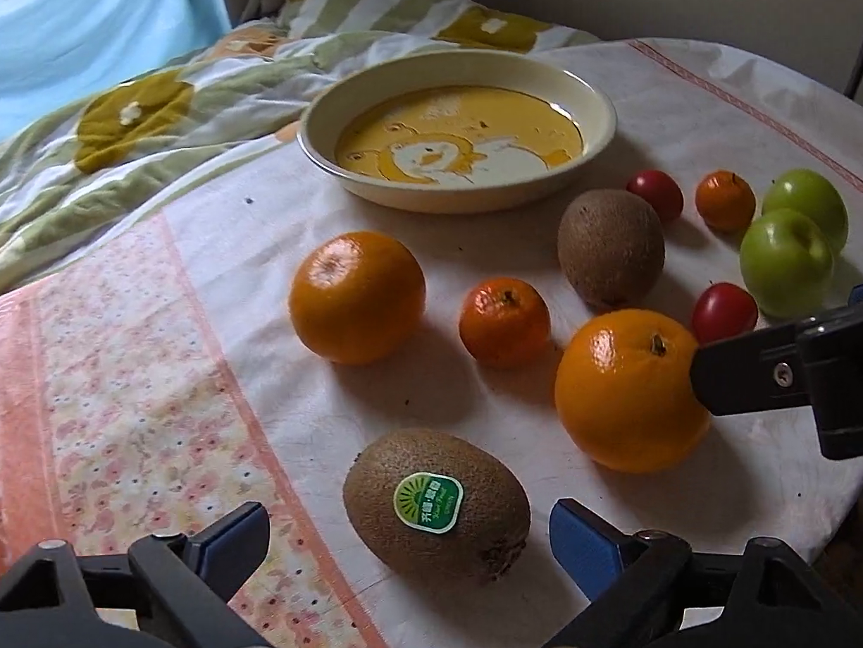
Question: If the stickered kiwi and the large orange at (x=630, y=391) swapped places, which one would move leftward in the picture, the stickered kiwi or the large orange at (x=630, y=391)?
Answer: The large orange.

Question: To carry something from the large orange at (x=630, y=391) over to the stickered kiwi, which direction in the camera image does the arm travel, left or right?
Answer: Left.

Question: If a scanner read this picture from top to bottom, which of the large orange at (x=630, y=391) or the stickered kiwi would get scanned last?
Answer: The stickered kiwi.

